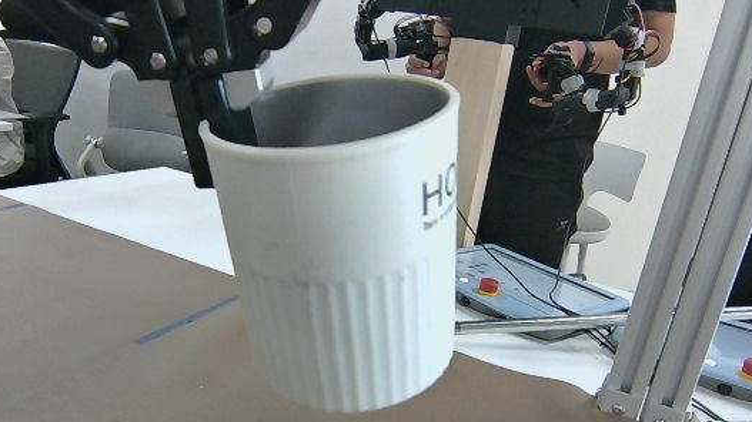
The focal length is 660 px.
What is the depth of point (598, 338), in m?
0.96
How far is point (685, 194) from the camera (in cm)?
48.3
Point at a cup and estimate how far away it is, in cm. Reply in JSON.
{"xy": [340, 203], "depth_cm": 23.2}
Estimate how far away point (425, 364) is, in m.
0.27
